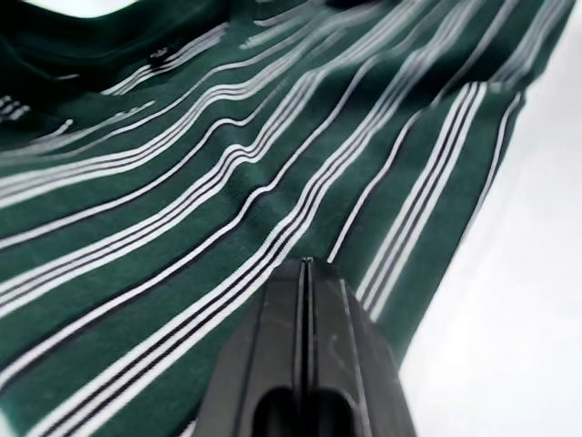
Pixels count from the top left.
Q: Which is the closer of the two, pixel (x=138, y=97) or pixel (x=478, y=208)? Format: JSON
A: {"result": "pixel (x=478, y=208)"}
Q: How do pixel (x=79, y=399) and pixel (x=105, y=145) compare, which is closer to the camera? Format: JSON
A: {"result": "pixel (x=79, y=399)"}
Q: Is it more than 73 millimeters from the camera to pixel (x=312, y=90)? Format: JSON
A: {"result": true}
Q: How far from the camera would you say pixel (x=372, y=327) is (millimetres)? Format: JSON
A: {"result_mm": 64}
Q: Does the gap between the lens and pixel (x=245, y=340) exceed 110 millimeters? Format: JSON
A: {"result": false}
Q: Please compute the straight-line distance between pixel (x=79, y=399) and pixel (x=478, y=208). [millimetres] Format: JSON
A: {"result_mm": 154}
